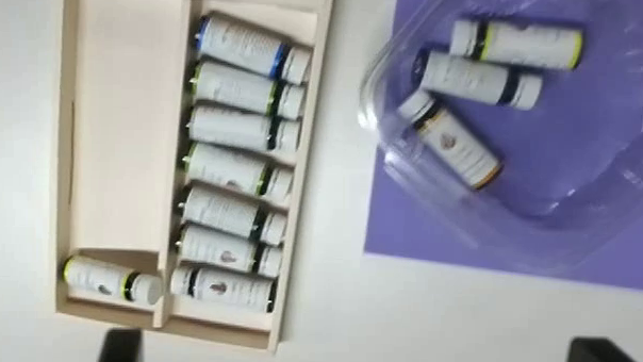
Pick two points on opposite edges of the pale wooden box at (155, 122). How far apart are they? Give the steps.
Physical size ≈ 18.7 cm
Edges: (58, 107), (310, 146)
Size in the image = √((310 - 58)² + (146 - 107)²) = 255 px
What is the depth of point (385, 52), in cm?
52.5
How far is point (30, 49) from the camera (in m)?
0.57
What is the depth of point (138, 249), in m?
0.60
